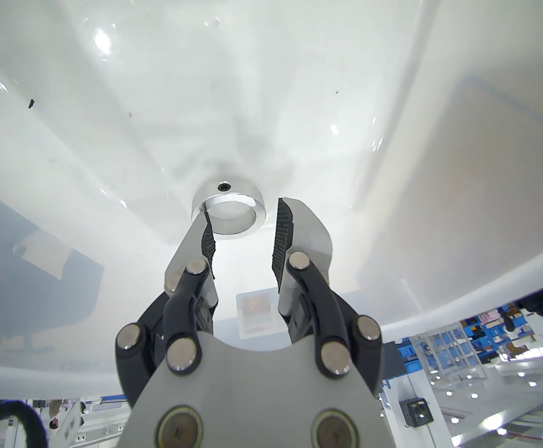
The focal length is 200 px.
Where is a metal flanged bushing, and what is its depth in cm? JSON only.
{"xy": [238, 217], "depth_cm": 14.9}
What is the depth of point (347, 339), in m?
0.061
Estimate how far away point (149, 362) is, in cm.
6.3
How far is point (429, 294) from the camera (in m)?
0.118
